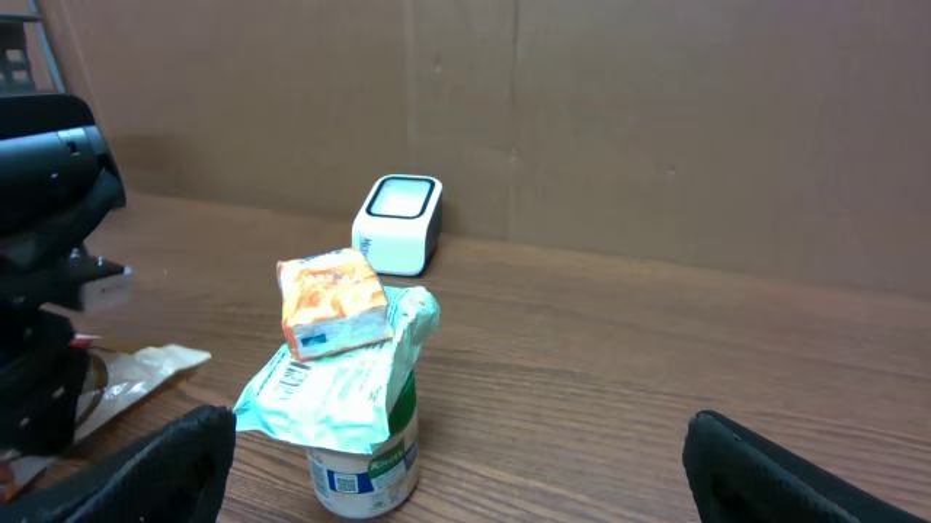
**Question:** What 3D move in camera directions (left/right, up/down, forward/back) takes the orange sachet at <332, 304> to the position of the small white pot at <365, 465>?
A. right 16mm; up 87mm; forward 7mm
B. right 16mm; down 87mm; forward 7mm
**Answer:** B

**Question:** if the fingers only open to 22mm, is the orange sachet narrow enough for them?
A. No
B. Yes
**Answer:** A

